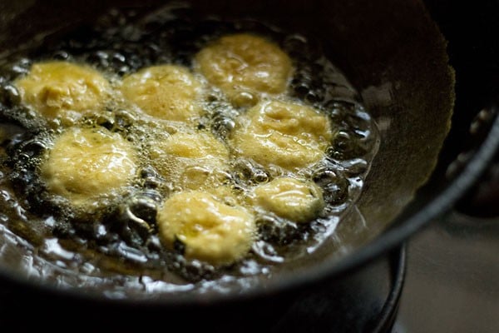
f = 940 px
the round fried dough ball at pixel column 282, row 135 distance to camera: 47.1 cm.
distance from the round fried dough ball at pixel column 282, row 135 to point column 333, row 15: 8.9 cm.
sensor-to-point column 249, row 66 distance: 51.1 cm.
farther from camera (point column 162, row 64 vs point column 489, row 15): Point column 162, row 64.
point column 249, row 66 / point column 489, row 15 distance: 13.2 cm.
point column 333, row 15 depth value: 52.0 cm.
